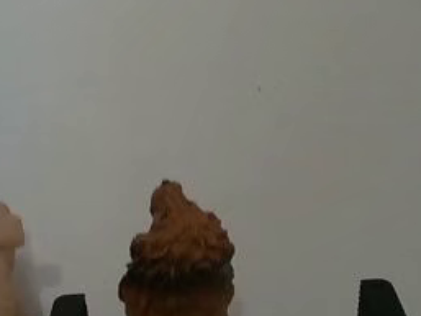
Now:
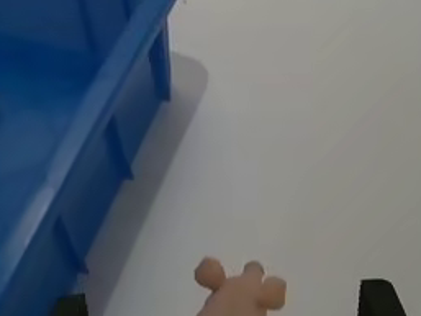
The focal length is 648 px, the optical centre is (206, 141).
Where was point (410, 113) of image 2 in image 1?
[167, 24]
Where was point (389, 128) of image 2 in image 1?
[146, 42]
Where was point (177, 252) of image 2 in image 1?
out of view
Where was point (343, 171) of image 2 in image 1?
[103, 93]
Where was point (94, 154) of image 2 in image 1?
out of view
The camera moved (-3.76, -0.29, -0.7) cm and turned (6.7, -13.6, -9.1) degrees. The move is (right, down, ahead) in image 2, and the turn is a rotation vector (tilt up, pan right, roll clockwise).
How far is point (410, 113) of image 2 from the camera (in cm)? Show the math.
Same point in image 1: (167, 24)
Lens distortion: small
Without the rotation = (167, 24) rotated by (-6.7, 13.6, 9.1) degrees = (334, 107)
Disparity in x = 334 - 410 = -76 px
Pixels from centre = 334 - 206 = 128 px
Depth = (focal length · move right - pixels from centre · move ahead) / disparity = (648 · (-3.76) - 128 · (-0.7)) / (-76) = (-2436.48 - (-89.6)) / (-76) = -2346.88 / (-76) = 30.9 cm
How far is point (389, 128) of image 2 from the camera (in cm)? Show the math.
Same point in image 1: (146, 42)
Lens distortion: small
Without the rotation = (146, 42) rotated by (-6.7, 13.6, 9.1) degrees = (310, 122)
Disparity in x = 310 - 389 = -79 px
Pixels from centre = 310 - 206 = 104 px
Depth = (focal length · move right - pixels from centre · move ahead) / disparity = (648 · (-3.76) - 104 · (-0.7)) / (-79) = (-2436.48 - (-72.8)) / (-79) = -2363.68 / (-79) = 29.9 cm
